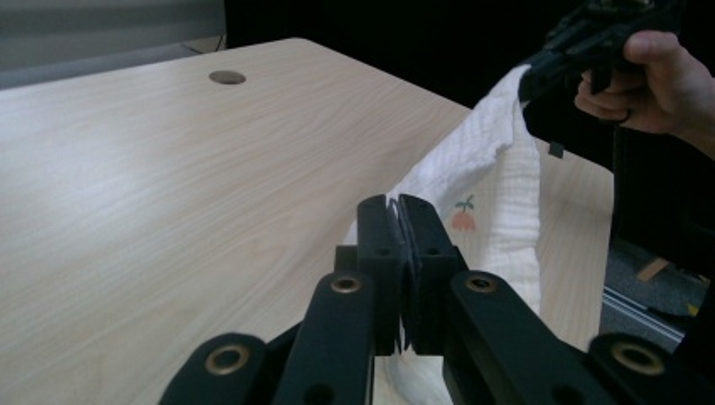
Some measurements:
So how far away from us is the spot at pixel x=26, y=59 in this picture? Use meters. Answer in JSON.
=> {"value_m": 1.19}
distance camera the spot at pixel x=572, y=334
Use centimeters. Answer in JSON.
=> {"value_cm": 28}
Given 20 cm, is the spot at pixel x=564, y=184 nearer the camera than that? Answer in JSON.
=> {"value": false}
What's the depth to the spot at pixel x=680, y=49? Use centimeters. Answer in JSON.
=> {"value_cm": 27}
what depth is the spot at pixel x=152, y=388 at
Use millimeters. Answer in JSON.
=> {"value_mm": 198}
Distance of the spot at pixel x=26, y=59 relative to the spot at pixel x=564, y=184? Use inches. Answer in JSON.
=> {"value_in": 63}
